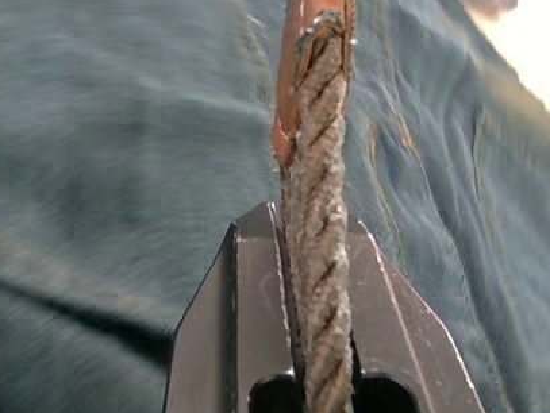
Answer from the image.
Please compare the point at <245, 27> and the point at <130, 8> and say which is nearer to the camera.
the point at <130, 8>
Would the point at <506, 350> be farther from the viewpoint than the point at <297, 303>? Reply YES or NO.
YES
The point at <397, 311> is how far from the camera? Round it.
7 cm
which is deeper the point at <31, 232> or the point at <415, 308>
the point at <31, 232>
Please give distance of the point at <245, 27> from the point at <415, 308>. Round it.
17 cm
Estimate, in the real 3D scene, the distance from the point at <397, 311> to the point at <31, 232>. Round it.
9 cm
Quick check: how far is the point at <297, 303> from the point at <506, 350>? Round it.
17 cm
